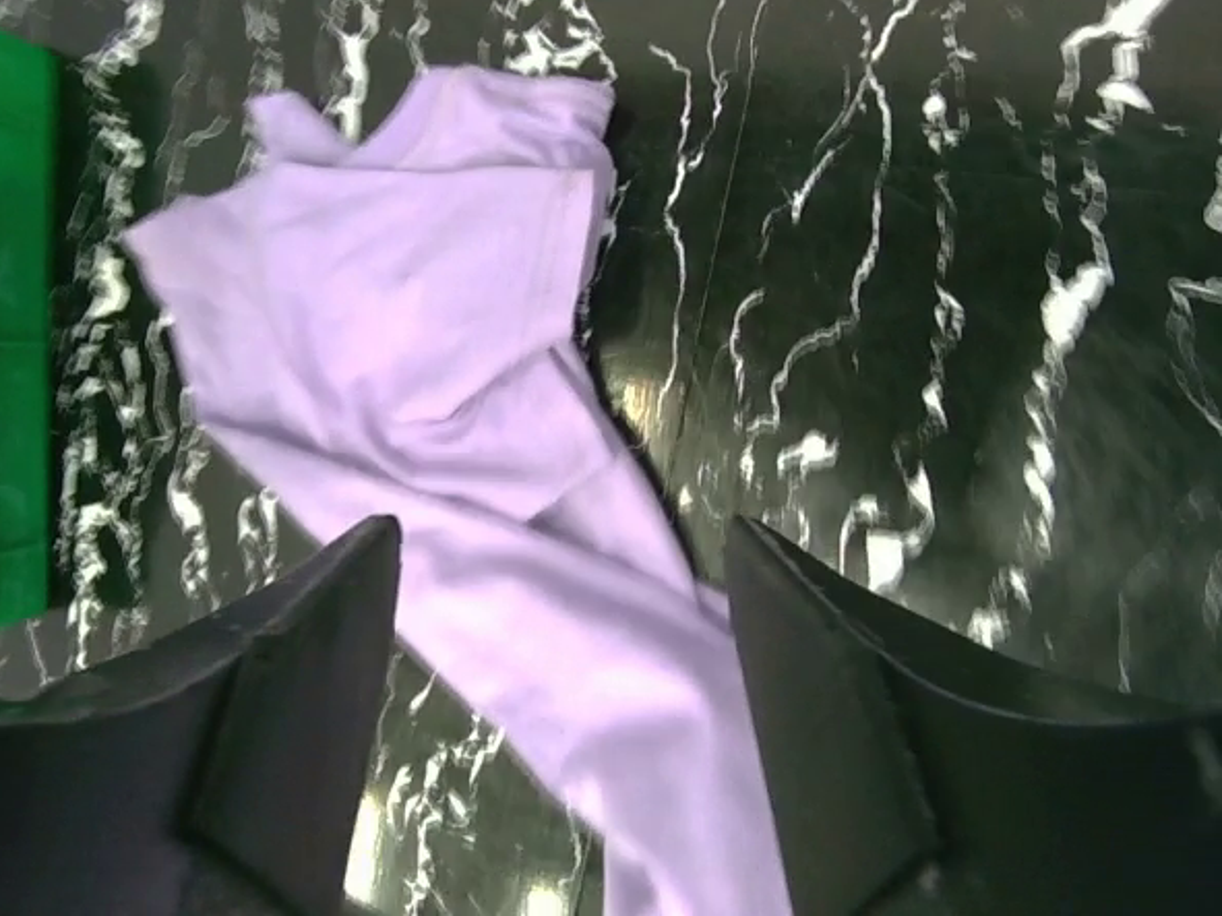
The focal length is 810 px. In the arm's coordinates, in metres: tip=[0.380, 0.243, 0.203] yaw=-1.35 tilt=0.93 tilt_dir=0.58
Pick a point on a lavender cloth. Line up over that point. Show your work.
Lavender cloth: pixel (369, 296)
Where the gripper would land: (765, 466)
Gap right in the image ~ -0.170 m
Gap up in the image ~ 0.074 m
Image right, in the arm's axes = (cos(yaw), sin(yaw)) = (cos(-1.35), sin(-1.35)) = (0.219, -0.976)
Image up, in the arm's axes = (-sin(yaw), cos(yaw)) = (0.976, 0.219)
Move = gap right * image right + gap up * image up = -0.170 * (0.219, -0.976) + 0.074 * (0.976, 0.219) = (0.035, 0.182) m
Target = tip + move = (0.380, 0.243) + (0.035, 0.182) = (0.415, 0.425) m
Distance to move = sqrt(0.035**2 + 0.182**2) = 0.185 m
Lined up before moving (within 0.02 m)? 0.185 >= 0.02, so no
